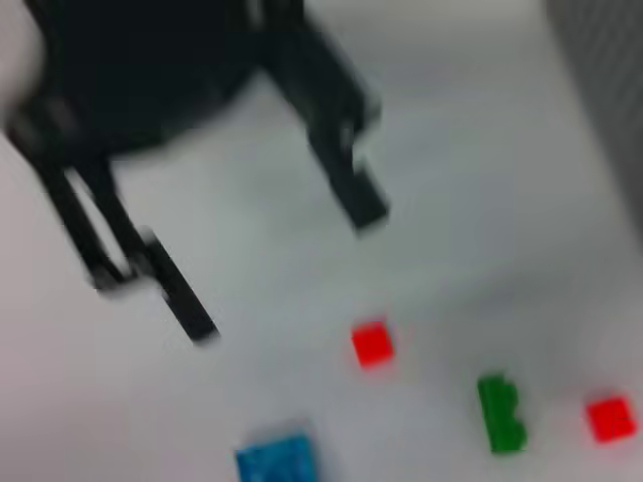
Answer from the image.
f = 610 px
1. Which is farther out, the surface at (605, 20) or the surface at (524, 89)? Reply in plain English.
Between the surface at (524, 89) and the surface at (605, 20), the one that lies farther from the camera is the surface at (524, 89).
2. Length of the straight line joining the surface at (496, 398) and the surface at (626, 282)? Reply in plain English.
Going straight from the surface at (496, 398) to the surface at (626, 282) covers 7.8 cm.
3. Depth comparison between the surface at (496, 398) and the surface at (15, 326): which is farther? Reply in plain English.
Between the surface at (496, 398) and the surface at (15, 326), the greater distance from the camera belongs to the surface at (15, 326).
4. Please estimate how far the surface at (1, 261) lies from the surface at (15, 326). Reply in plain English.
The estimated distance from the surface at (15, 326) to the surface at (1, 261) is 3.3 cm.
5. At what distance from the camera does the surface at (626, 282) appear? Reply in plain English.
The camera sees the surface at (626, 282) at a depth of 26.6 cm.
6. What is the depth value of the surface at (1, 261)? Reply in plain English.
The distance from the camera to the surface at (1, 261) comes out to 29.5 cm.
7. Please report the distance between the lens and the surface at (576, 214). Reply in plain English.
In camera coordinates, the surface at (576, 214) has a depth of 27.5 cm.
